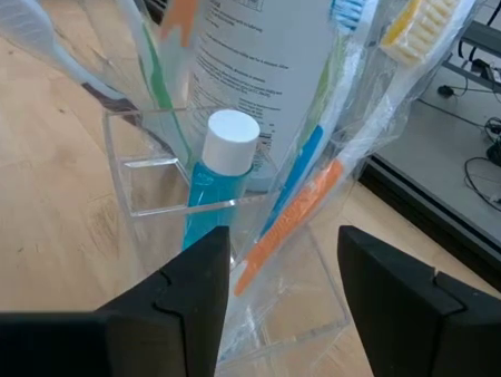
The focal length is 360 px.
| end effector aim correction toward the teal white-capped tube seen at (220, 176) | Left 2.3cm; up 0.1cm |
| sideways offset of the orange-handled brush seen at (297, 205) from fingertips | Right 0.8cm |
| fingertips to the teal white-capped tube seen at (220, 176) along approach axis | 5.1cm |
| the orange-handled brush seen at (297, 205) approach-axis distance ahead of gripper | 2.6cm |
